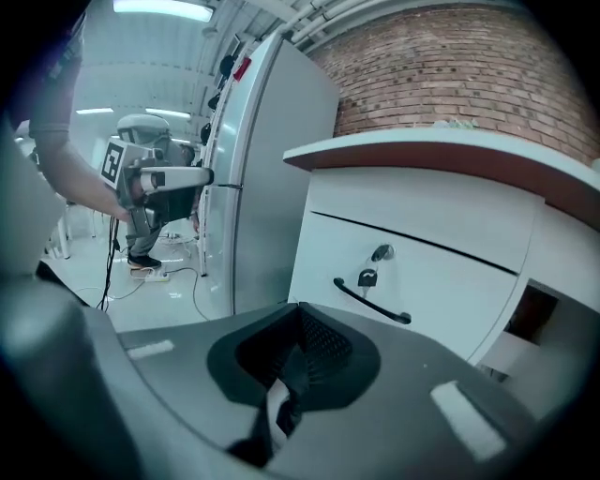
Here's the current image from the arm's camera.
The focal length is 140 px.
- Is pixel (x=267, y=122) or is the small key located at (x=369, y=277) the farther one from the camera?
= pixel (x=267, y=122)
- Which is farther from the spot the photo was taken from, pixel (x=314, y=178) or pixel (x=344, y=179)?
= pixel (x=314, y=178)
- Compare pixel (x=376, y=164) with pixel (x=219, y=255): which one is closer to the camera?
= pixel (x=376, y=164)
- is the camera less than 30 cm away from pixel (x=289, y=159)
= Yes
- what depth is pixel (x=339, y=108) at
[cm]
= 76.8
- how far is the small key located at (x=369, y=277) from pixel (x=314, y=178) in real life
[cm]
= 19.4
